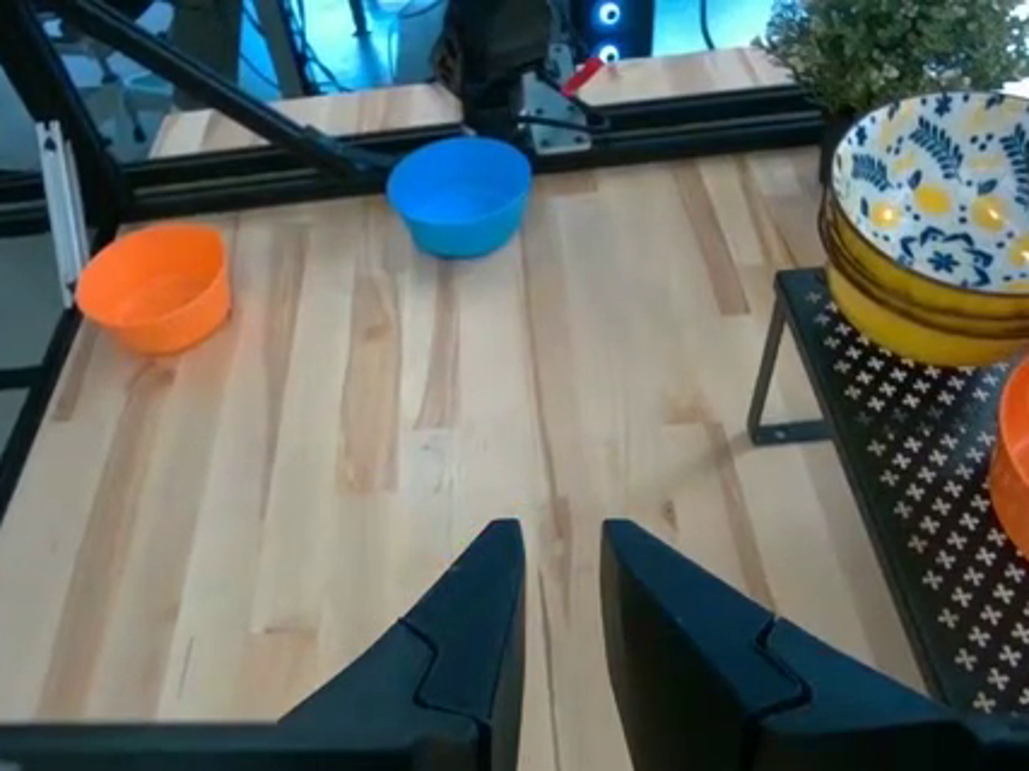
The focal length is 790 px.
### width of the orange bowl seen at (153, 292)?
About 119 mm

### How far from the blue bowl seen at (456, 189) is the cream patterned mini bowl seen at (960, 232)?
About 430 mm

